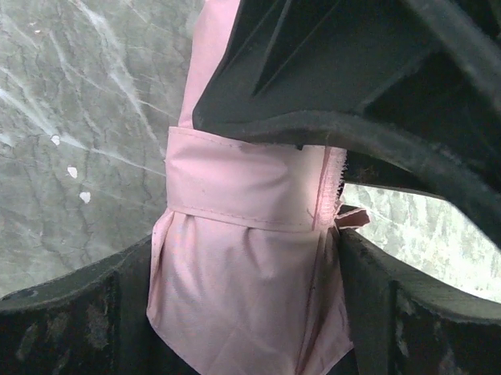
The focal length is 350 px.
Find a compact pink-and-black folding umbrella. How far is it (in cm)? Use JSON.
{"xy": [246, 280], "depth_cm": 10.9}
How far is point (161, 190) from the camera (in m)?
0.150
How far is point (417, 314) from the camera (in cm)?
7.2
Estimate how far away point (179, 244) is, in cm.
11.4
